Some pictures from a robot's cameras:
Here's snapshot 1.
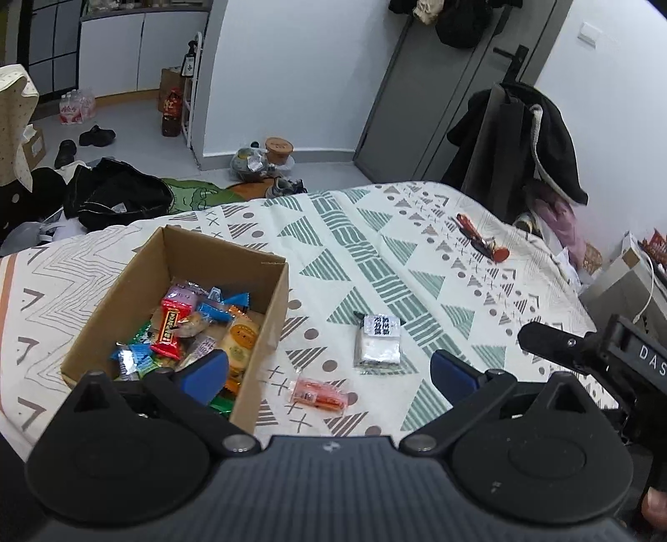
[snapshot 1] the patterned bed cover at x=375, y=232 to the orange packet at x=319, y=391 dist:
32.0 centimetres
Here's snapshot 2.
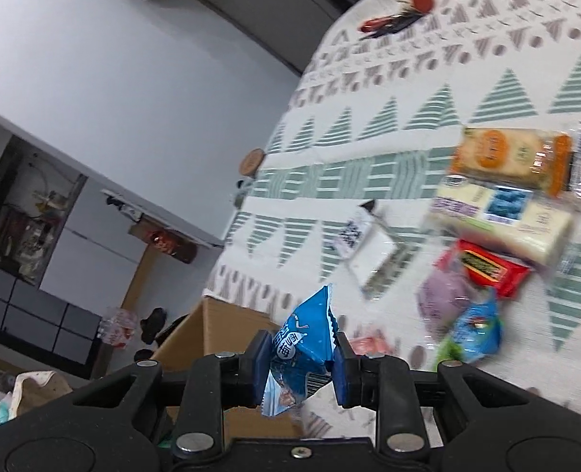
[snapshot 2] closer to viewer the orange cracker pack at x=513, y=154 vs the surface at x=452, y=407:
the surface at x=452, y=407
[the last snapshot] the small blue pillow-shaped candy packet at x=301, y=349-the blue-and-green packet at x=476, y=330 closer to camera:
the small blue pillow-shaped candy packet
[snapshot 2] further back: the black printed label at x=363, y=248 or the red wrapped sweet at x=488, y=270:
the black printed label
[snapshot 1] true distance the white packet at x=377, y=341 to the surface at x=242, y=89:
123.7 centimetres
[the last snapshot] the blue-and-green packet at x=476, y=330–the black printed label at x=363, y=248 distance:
14.6 centimetres
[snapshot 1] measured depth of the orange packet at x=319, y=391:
29.9 centimetres
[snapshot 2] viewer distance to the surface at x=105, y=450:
4.8 centimetres
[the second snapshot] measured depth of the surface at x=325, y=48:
62.9 centimetres
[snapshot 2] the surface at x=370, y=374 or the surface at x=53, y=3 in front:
the surface at x=370, y=374
